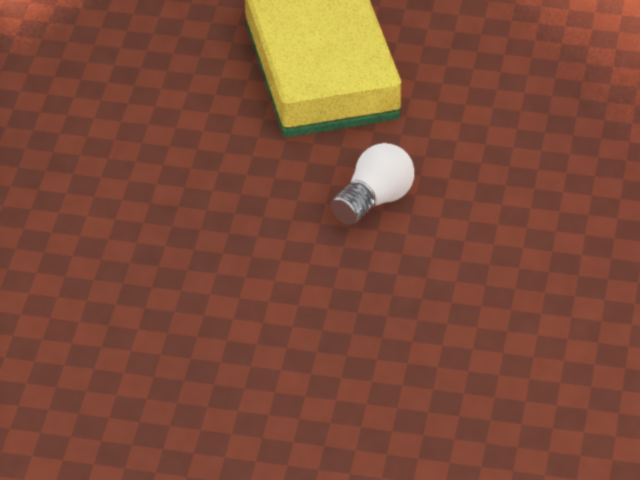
what depth is the surface at (363, 59) at
[m] No need to be exact.
1.4
In three-dimensional space, how far apart are the sponge at (323, 64) and the bulb at (374, 182) (m)? No need to be exact.
0.1
Please report the distance between the lens and the sponge at (323, 64). [m] No need to be exact.
1.4
